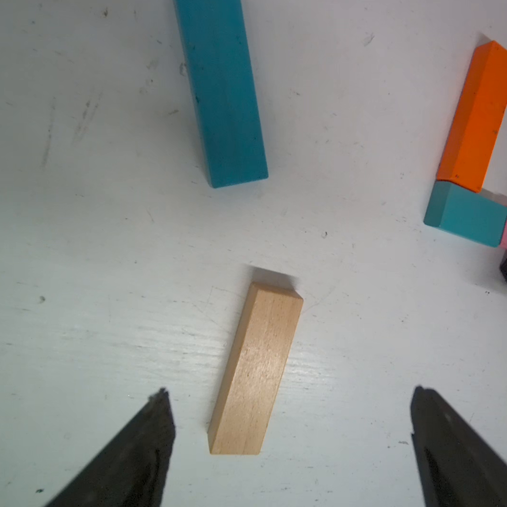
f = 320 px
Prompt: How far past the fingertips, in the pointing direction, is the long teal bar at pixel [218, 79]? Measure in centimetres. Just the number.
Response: 9.9

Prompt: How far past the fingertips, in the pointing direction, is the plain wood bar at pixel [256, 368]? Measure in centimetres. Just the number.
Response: 6.1

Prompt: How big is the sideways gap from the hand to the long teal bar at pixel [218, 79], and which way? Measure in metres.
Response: left 0.037

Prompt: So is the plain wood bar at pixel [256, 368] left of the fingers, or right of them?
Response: left

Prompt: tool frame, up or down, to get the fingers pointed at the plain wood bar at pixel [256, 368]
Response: down

